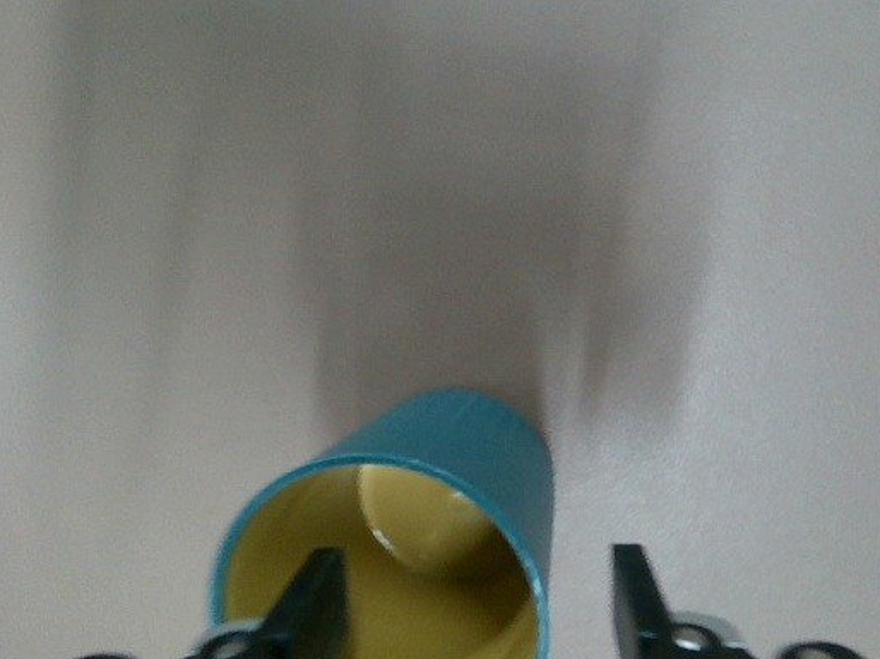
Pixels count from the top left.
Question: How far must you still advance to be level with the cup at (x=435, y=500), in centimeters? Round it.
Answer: 7 centimeters

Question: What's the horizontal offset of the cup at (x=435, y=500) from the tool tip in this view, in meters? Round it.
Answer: 0.02 meters left

